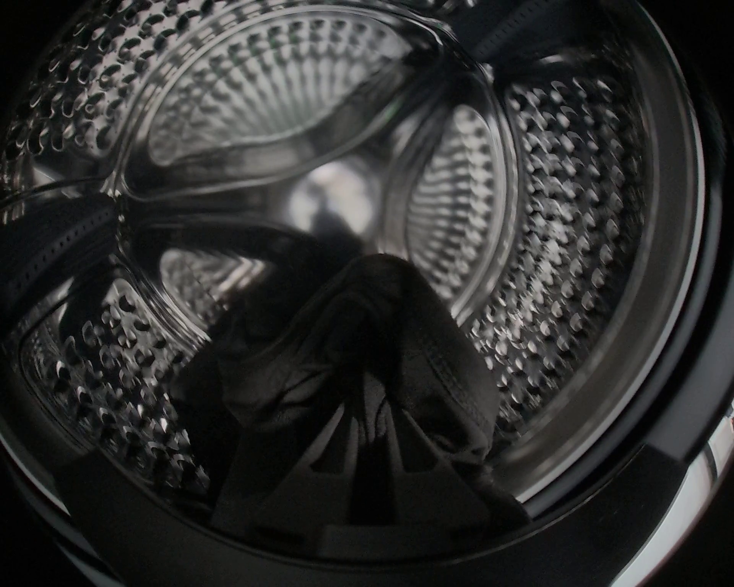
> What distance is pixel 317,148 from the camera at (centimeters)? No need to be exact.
14 cm.
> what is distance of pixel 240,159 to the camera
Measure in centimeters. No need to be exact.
13 cm.
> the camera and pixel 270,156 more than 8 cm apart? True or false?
True.
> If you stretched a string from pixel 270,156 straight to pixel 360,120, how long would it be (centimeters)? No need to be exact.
8 cm.
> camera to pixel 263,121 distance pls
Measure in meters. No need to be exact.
0.12 m.
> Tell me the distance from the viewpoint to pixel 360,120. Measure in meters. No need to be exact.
0.13 m.
